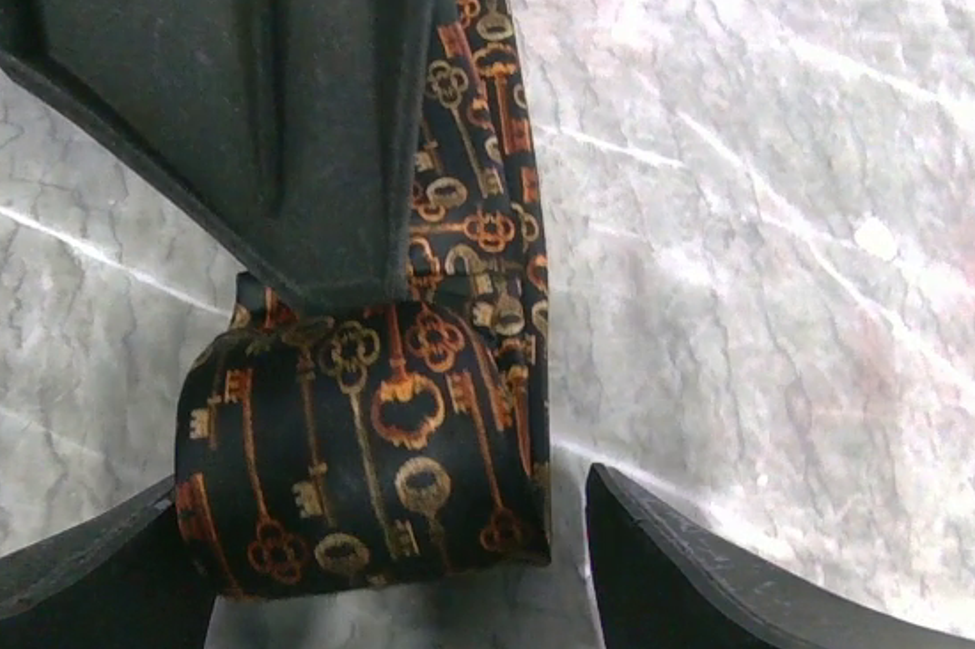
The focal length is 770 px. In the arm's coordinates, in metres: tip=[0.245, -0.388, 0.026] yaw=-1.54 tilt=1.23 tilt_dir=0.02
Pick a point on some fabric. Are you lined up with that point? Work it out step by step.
Fabric: pixel (366, 449)
Where the gripper would land, going straight down: (408, 481)
Offset right in the image ≈ -0.006 m
Offset up in the image ≈ -0.003 m
Image right, in the arm's axes = (cos(yaw), sin(yaw)) = (cos(-1.54), sin(-1.54)) = (0.031, -1.000)
Image up, in the arm's axes = (-sin(yaw), cos(yaw)) = (1.000, 0.031)
Move = offset right * image right + offset up * image up = -0.006 * (0.031, -1.000) + (-0.003) * (1.000, 0.031) = (-0.003, 0.006) m
Target = tip + move = (0.245, -0.388) + (-0.003, 0.006) = (0.242, -0.382) m
Distance to move = sqrt((-0.003)^2 + 0.006^2) = 0.007 m
Lined up (within 0.02 m)? 0.007 < 0.02, so yes
